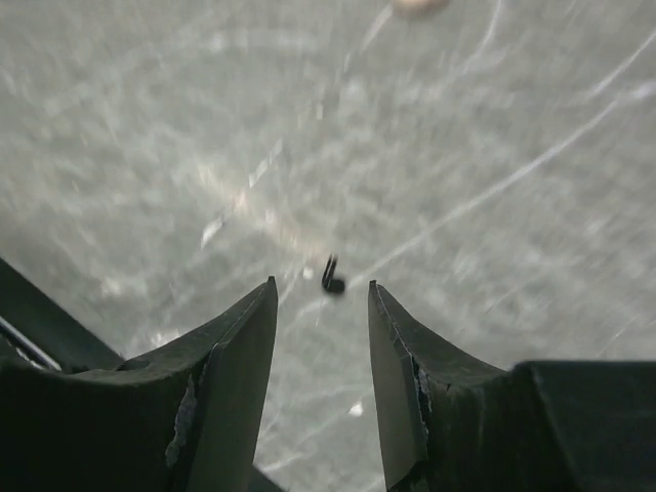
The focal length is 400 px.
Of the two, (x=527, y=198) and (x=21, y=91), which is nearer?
(x=527, y=198)

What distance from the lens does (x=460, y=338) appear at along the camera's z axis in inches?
11.88

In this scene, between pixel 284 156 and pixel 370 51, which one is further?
pixel 370 51

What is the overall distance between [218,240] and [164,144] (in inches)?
4.06

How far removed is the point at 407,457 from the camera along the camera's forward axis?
72mm

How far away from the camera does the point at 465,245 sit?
320 millimetres

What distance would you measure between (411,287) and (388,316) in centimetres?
20.8

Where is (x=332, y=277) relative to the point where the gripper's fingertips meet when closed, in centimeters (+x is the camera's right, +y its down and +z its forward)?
(0.3, 0.8, 16.6)

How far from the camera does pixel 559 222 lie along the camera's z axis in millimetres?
323

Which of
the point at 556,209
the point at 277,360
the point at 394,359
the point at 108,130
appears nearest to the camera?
the point at 394,359

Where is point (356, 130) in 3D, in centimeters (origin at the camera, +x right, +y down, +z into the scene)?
(1.8, -9.7, 34.8)

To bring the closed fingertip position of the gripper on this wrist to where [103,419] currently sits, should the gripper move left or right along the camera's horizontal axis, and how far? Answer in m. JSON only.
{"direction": "left", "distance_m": 0.022}

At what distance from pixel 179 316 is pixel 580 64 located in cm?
40.8

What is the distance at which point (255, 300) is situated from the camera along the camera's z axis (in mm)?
123

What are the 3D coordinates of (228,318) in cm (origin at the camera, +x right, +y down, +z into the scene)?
(-2.9, 2.0, 10.8)

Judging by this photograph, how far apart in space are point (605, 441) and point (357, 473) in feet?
0.951

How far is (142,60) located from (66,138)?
99 mm

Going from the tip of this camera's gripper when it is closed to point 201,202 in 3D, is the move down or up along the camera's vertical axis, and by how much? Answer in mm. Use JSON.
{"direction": "up", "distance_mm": 53}

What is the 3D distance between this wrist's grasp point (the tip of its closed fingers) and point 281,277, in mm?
172

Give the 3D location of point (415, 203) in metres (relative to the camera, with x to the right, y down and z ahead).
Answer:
(0.065, -0.033, 0.330)

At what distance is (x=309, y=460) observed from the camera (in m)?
0.283

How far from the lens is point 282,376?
11.74 inches

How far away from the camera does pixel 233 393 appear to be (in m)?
0.093

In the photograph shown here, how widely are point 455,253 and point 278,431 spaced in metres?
0.188

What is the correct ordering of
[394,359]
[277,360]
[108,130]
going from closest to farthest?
[394,359]
[277,360]
[108,130]

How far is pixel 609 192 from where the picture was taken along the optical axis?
328 mm

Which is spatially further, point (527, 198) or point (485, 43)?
point (485, 43)
